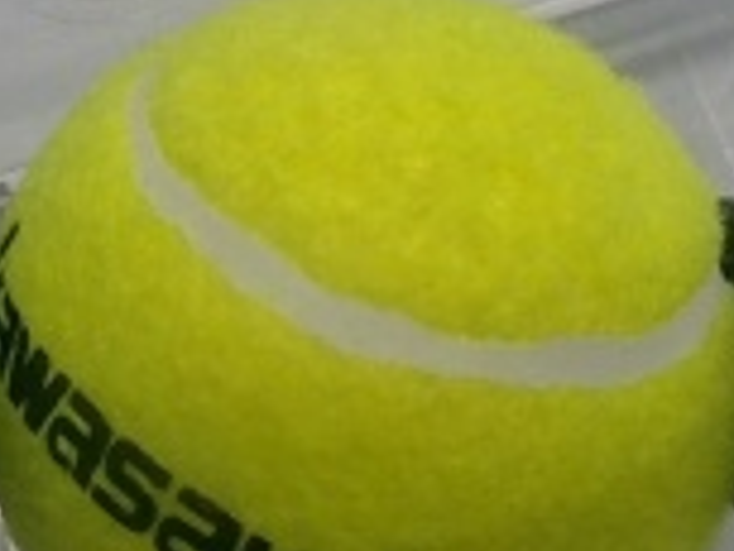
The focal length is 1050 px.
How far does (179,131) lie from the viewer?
87 millimetres

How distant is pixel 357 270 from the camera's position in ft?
0.26

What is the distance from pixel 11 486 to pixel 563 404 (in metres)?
0.05

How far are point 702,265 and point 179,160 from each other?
0.05 metres

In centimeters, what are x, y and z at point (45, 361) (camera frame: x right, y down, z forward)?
(-2.7, 0.7, 8.6)

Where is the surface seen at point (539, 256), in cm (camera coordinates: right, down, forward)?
(1.3, -0.1, 8.4)

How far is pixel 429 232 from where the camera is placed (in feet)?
0.27

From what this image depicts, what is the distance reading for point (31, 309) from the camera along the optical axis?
0.289 feet

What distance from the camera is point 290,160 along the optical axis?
8.4 cm

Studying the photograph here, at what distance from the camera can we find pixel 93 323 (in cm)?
8.3

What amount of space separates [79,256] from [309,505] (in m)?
0.03

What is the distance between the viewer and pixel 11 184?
14.7 centimetres

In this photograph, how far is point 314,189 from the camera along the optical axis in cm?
8.3

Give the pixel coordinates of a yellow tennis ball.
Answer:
[367, 361]
